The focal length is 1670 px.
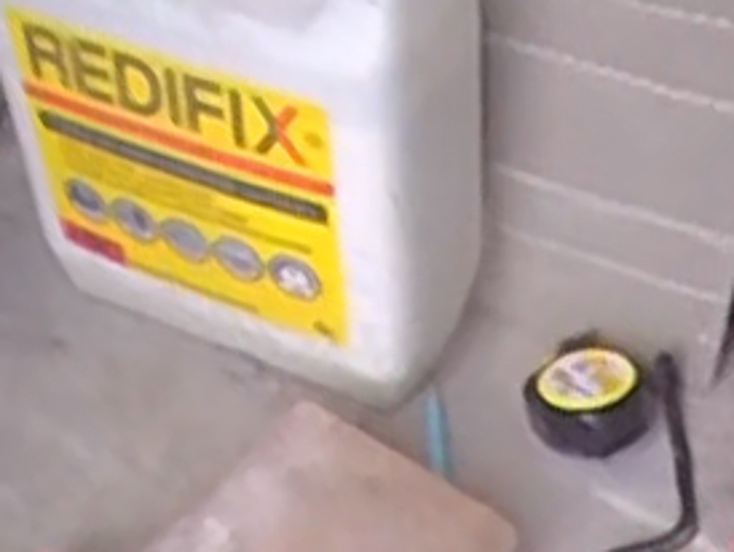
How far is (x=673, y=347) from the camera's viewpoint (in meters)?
0.788

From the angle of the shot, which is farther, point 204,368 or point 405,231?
point 204,368

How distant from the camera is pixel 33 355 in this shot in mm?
825

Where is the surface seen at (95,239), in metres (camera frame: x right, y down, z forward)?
(-0.131, -0.017, 0.798)

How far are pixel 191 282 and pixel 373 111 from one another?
0.531 ft

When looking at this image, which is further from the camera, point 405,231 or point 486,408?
point 486,408

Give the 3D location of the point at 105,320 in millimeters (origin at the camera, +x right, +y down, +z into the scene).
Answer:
(-132, 22, 839)

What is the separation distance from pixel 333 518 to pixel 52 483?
0.150 m

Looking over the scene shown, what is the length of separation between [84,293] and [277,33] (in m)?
0.232

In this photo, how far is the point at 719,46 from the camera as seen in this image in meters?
0.695

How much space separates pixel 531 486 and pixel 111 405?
20.9 centimetres

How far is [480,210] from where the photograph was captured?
768 mm

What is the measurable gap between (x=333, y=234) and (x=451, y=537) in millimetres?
135

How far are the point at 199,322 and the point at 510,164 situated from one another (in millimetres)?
170

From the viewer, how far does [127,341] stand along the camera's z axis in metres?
0.833

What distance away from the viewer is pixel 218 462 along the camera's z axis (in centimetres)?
77.6

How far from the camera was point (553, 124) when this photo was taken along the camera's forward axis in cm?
74.7

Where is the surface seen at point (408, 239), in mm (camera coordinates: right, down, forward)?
(17, -15, 702)

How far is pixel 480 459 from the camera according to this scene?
30.05 inches

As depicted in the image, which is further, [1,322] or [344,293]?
[1,322]

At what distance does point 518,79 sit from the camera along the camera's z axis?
741 mm
